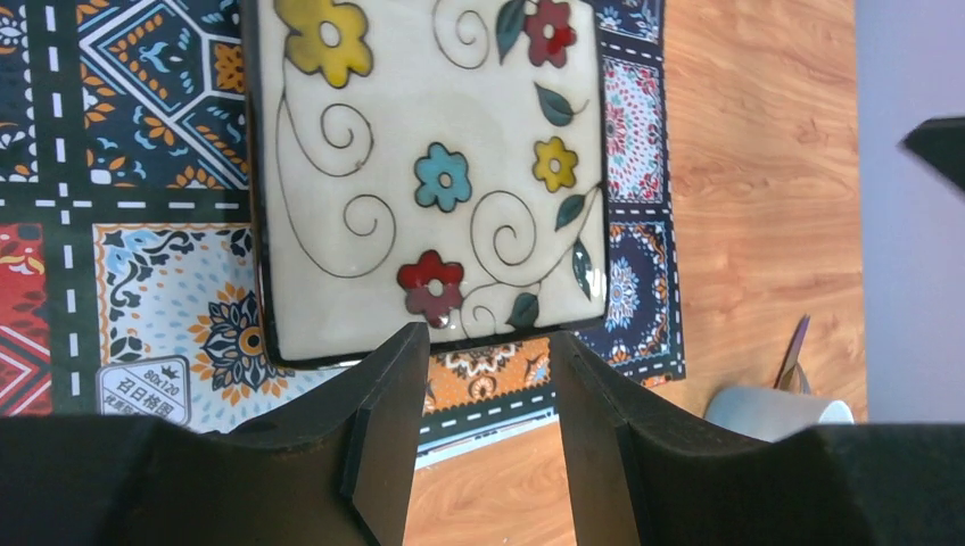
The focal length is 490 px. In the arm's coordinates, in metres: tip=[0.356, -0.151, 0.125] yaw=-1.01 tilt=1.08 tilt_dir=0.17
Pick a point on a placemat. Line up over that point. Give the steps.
Placemat: at (132, 334)
Going straight down, the gripper lands at: (370, 330)
Offset right in the image ≈ -0.090 m
Offset up in the image ≈ -0.002 m
Image right, in the arm's axes = (cos(yaw), sin(yaw)) = (cos(-1.01), sin(-1.01)) = (0.532, -0.847)
Image up, in the arm's axes = (-sin(yaw), cos(yaw)) = (0.847, 0.532)
Move = offset right × image right + offset up × image up = -0.090 × (0.532, -0.847) + (-0.002) × (0.847, 0.532) = (-0.050, 0.075) m
Target = tip + move = (0.356, -0.151) + (-0.050, 0.075) = (0.306, -0.076) m
Length of the move = √((-0.050)² + 0.075²) = 0.090 m
Lined up before the move (within 0.02 m)? 0.090 ≥ 0.02, so no
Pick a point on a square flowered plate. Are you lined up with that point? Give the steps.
Square flowered plate: at (427, 99)
Going straight down, the gripper lands at: (370, 330)
Offset right in the image ≈ 0.026 m
Offset up in the image ≈ 0.118 m
Image right, in the arm's axes = (cos(yaw), sin(yaw)) = (cos(-1.01), sin(-1.01)) = (0.532, -0.847)
Image up, in the arm's axes = (-sin(yaw), cos(yaw)) = (0.847, 0.532)
Move = offset right × image right + offset up × image up = 0.026 × (0.532, -0.847) + 0.118 × (0.847, 0.532) = (0.114, 0.041) m
Target = tip + move = (0.356, -0.151) + (0.114, 0.041) = (0.470, -0.110) m
Length of the move = √(0.114² + 0.041²) = 0.121 m
Lined up (within 0.02 m)? 0.121 ≥ 0.02, so no
